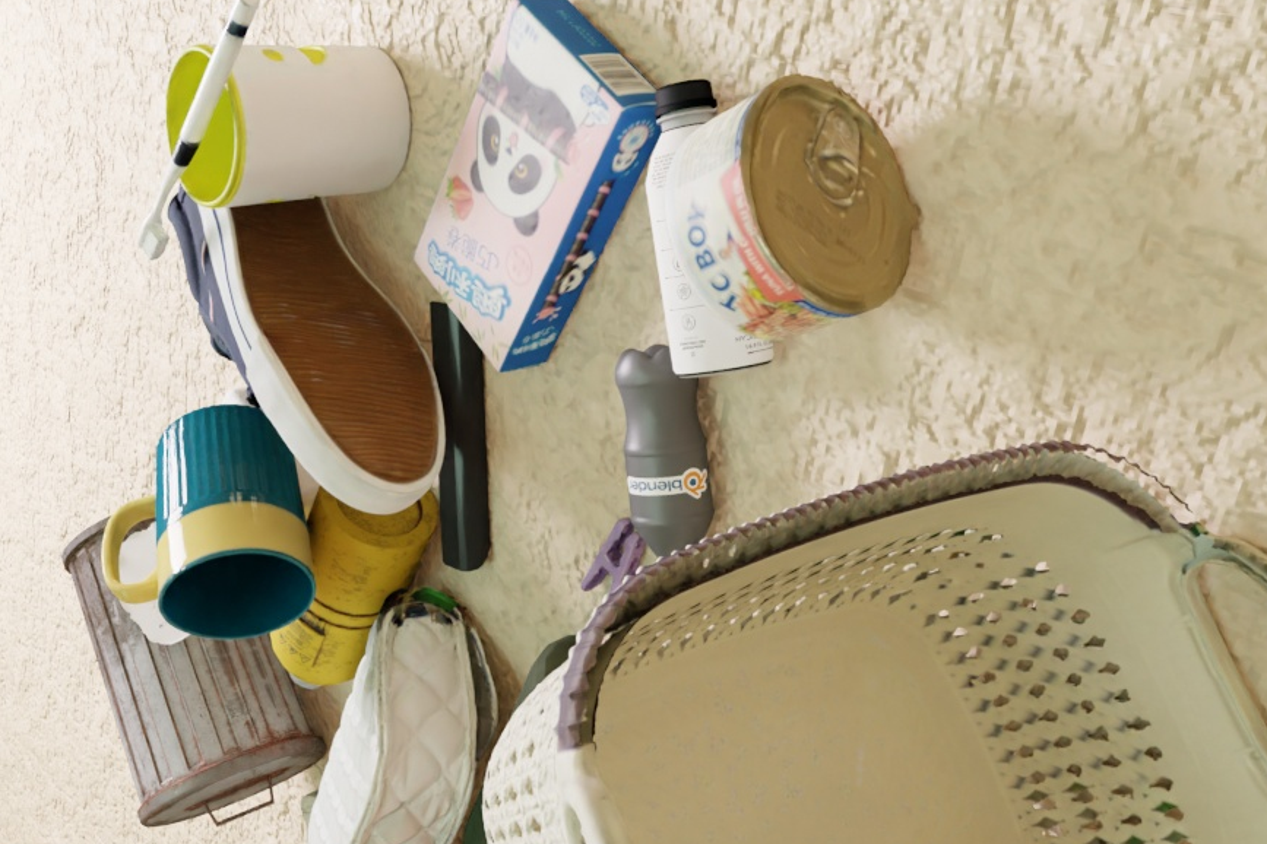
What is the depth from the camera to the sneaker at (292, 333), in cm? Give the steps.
Opposite edges: (183, 191), (400, 511)
Actual size across the line of sight ≈ 21.8 cm
Apparent size = sqrt((400 - 183)^2 + (511 - 191)^2) = 387 px
Focal length ≈ 1340 px
Distance from the camera = focal length * actual size / apparent size = 1340 * 21.8 / 387 = 75.5 cm
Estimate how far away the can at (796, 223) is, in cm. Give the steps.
Opposite edges: (785, 76), (784, 338)
Actual size across the line of sight ≈ 9.3 cm
Apparent size = sqrt((785 - 784)^2 + (338 - 76)^2) = 262 px
Distance from the camera = focal length * actual size / apparent size = 1340 * 9.3 / 262 = 47.6 cm
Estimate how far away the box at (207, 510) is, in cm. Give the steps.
Opposite edges: (217, 404), (217, 640)
Actual size across the line of sight ≈ 15.2 cm
Apparent size = 640 - 404 = 236 px
Distance from the camera = focal length * actual size / apparent size = 1340 * 15.2 / 236 = 86.3 cm
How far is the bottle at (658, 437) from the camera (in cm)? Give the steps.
Opposite edges: (654, 345), (676, 550)
Actual size across the line of sight ≈ 9.0 cm
Apparent size = sqrt((676 - 654)^2 + (550 - 345)^2) = 206 px
Distance from the camera = focal length * actual size / apparent size = 1340 * 9.0 / 206 = 58.5 cm
